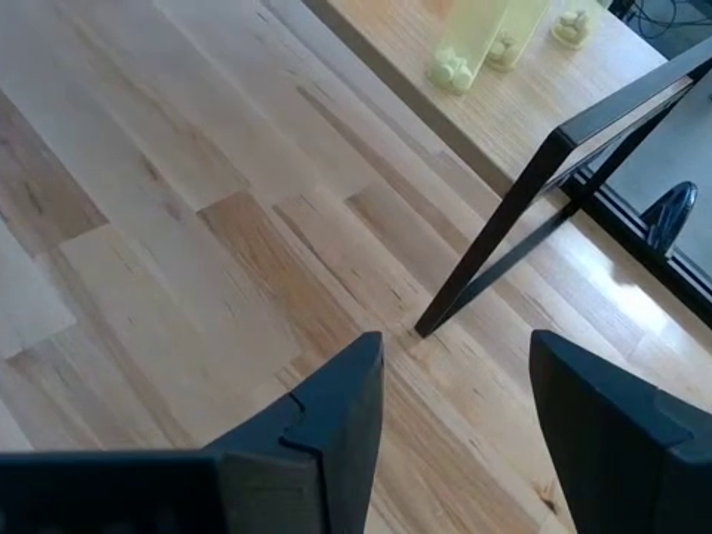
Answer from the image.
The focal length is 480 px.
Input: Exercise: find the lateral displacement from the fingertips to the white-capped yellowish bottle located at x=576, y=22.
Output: Maybe 3.1 in to the right.
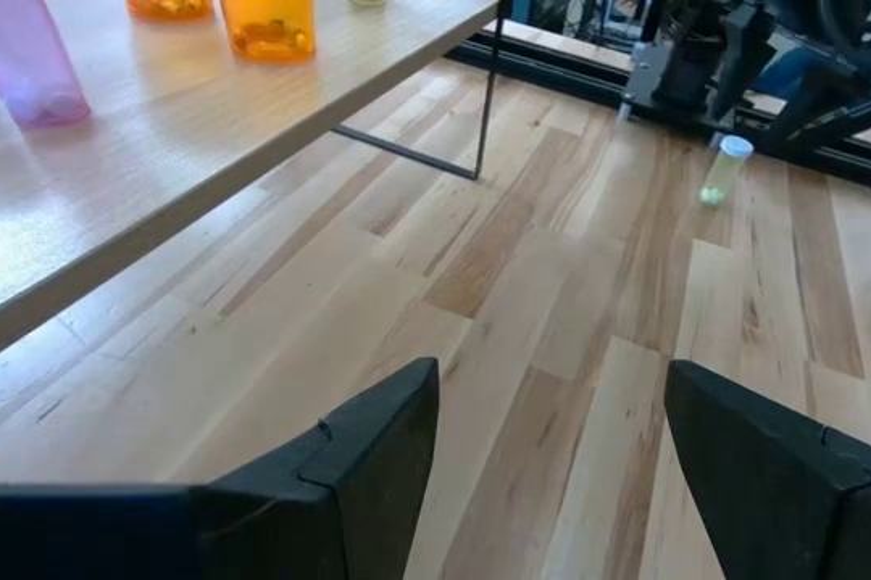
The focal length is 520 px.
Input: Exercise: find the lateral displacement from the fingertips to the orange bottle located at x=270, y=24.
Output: Maybe 4.9 in to the left.
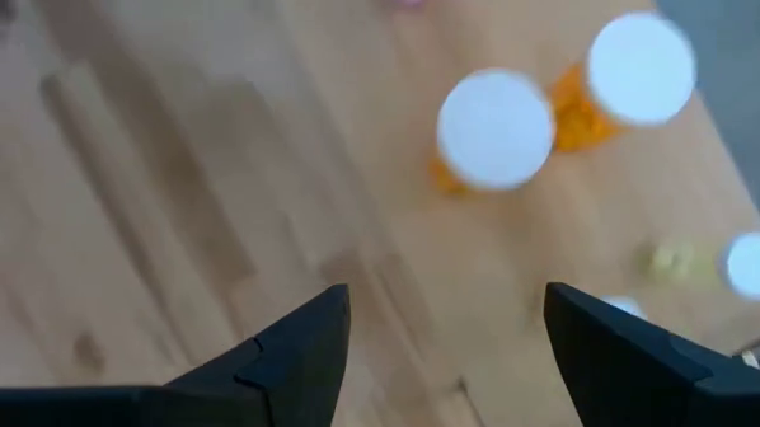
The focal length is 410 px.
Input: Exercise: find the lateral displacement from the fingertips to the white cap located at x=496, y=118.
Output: Maybe 0.8 in to the right.
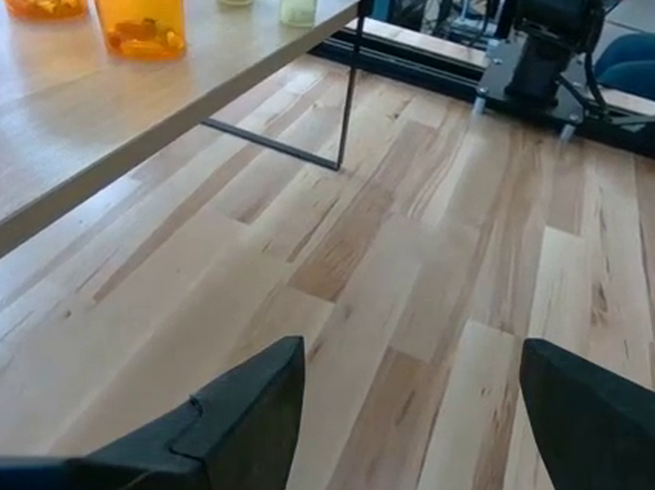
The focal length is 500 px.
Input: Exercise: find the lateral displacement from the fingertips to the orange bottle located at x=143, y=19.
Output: Maybe 4.9 in to the left.
